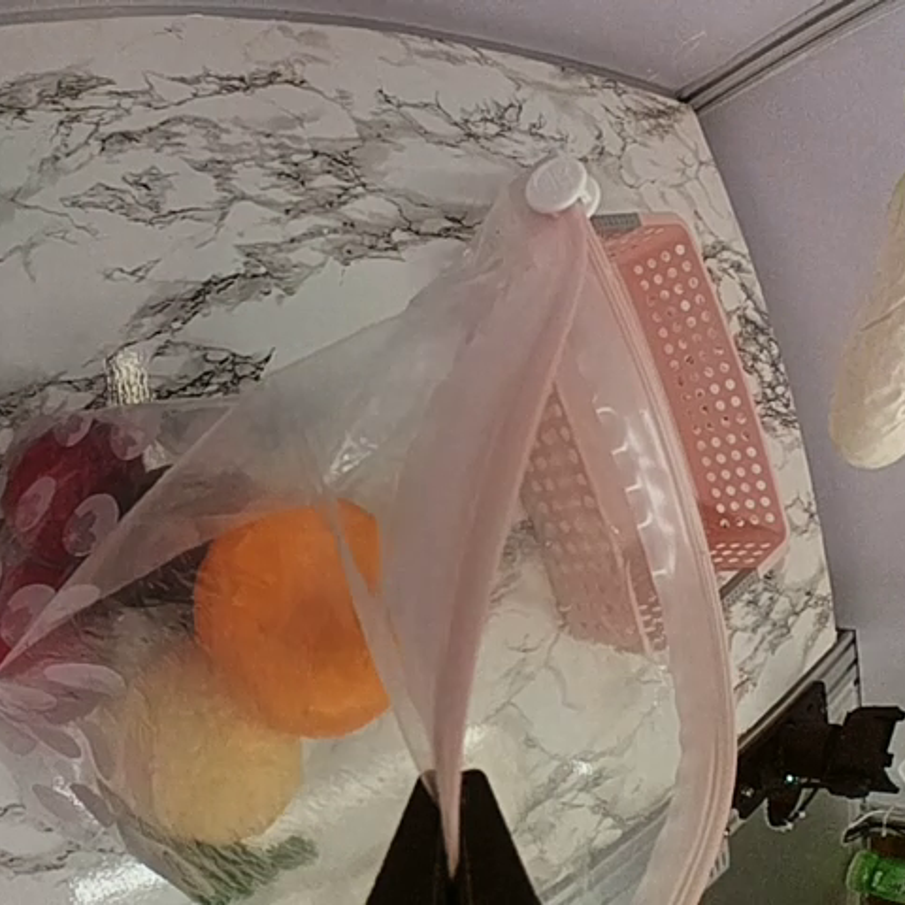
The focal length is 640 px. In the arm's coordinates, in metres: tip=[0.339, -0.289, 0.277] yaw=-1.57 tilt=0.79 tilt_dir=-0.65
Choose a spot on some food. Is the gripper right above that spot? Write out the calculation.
Food: at (278, 626)
Going straight down, the gripper lands at: (265, 686)
Gap right in the image ≈ 0.004 m
Gap up in the image ≈ 0.020 m
Image right, in the arm's axes = (cos(yaw), sin(yaw)) = (cos(-1.57), sin(-1.57)) = (0.001, -1.000)
Image up, in the arm's axes = (-sin(yaw), cos(yaw)) = (1.000, 0.001)
Move = gap right × image right + gap up × image up = 0.004 × (0.001, -1.000) + 0.020 × (1.000, 0.001) = (0.020, -0.004) m
New position = tip + move = (0.339, -0.289) + (0.020, -0.004) = (0.359, -0.293) m
Distance to move = √(0.020² + (-0.004)²) = 0.02040 m
Lined up (within 0.02 m)? 0.02040 ≥ 0.02, so no
